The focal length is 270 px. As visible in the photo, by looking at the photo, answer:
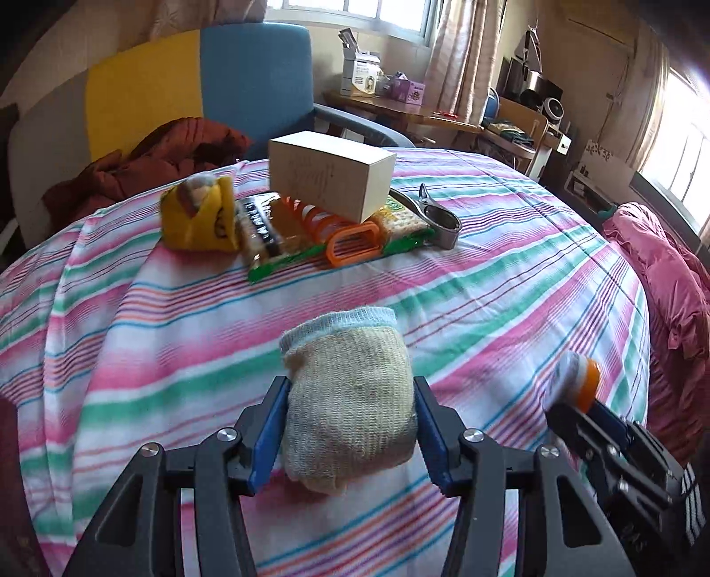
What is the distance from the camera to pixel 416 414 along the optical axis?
0.097 meters

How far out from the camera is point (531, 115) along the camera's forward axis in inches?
47.48

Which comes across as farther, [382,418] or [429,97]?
[429,97]

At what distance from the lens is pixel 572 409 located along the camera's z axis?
102 millimetres

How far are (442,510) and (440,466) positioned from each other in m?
0.058

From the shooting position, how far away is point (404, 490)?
0.341ft

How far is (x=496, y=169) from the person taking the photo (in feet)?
1.577

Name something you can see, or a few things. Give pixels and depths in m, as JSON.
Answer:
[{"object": "metal clamp", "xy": [437, 217], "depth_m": 0.252}, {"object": "brown garment", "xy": [147, 155], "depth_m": 0.354}, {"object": "white carton", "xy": [330, 177], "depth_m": 0.184}, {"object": "yellow sock roll", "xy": [200, 213], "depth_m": 0.170}, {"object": "rolled cream sock", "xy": [346, 355], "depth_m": 0.106}]

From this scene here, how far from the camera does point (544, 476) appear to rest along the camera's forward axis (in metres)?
0.051

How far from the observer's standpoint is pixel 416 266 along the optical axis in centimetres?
21.6

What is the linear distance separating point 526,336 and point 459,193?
0.244 m

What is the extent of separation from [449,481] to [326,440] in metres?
0.045

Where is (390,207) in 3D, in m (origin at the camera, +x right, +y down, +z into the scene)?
(0.038, -0.095, 0.238)

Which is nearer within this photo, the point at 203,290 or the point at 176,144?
the point at 203,290

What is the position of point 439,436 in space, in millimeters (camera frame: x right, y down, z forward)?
(28, 40, 76)

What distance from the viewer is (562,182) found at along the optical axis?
161.3 centimetres

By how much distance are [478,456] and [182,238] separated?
0.219 m

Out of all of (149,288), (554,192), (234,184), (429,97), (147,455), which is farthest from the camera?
(554,192)
